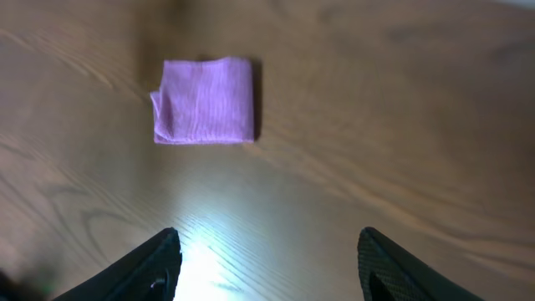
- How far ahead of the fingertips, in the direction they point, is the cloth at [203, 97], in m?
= 0.325
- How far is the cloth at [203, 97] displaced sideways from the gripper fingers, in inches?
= left 3.7
